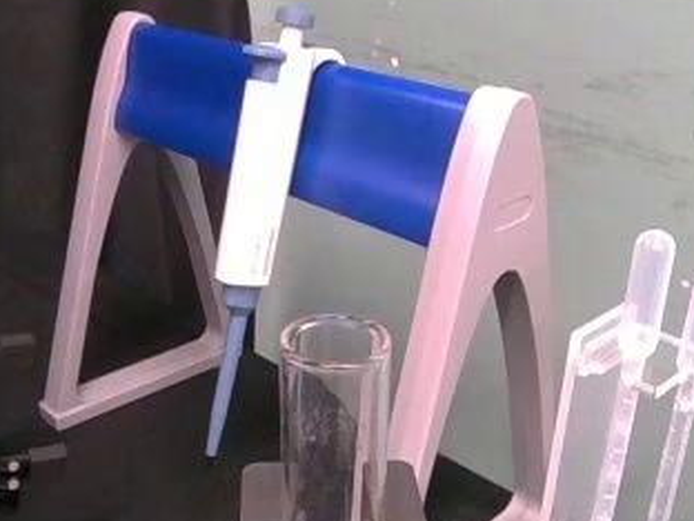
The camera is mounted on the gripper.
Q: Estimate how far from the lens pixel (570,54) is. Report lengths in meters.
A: 0.771 meters, roughly.
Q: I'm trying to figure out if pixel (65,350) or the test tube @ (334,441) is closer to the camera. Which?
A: The test tube @ (334,441) is closest.
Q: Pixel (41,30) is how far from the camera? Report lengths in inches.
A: Depth: 33.1 inches.
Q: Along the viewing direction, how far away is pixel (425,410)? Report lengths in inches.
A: Somewhere near 15.4 inches.
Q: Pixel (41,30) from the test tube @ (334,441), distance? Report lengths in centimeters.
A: That's roughly 80.5 centimeters.
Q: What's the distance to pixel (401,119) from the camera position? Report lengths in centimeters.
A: That's 40.1 centimeters.
